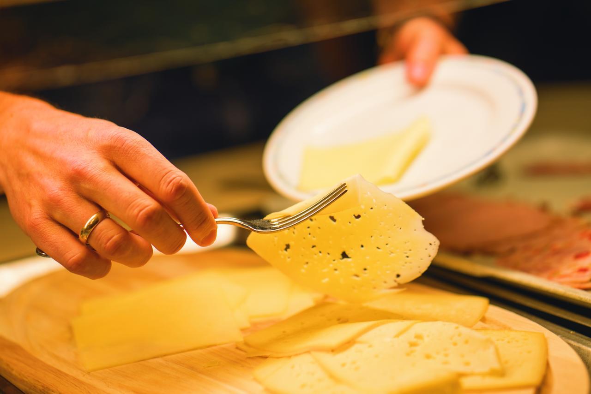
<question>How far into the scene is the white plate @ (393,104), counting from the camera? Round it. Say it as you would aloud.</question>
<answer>fifty-seven centimetres</answer>
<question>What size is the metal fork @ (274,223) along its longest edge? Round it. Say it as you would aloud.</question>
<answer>eighteen centimetres</answer>
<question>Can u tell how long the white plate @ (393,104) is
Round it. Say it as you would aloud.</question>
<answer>twenty-one centimetres</answer>
